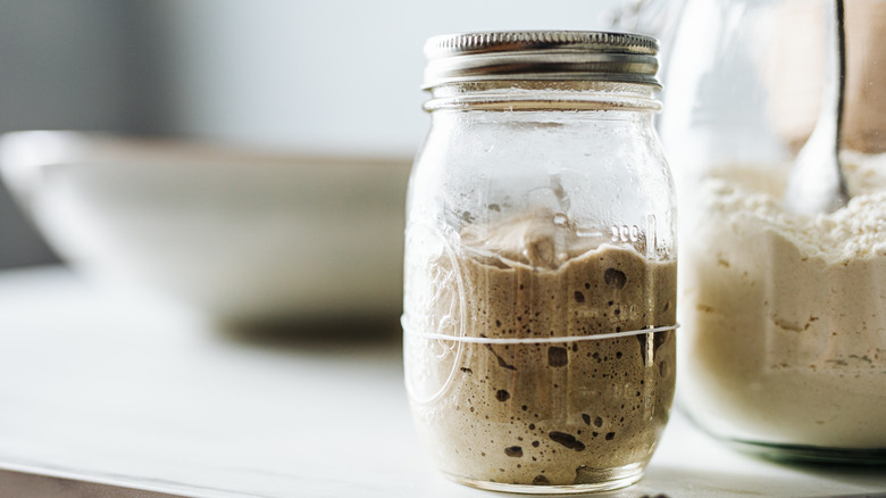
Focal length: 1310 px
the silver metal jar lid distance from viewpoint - 380 mm
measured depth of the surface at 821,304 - 403 mm
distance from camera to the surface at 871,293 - 400 mm
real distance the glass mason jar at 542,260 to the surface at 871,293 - 104 mm
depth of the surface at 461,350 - 389 mm
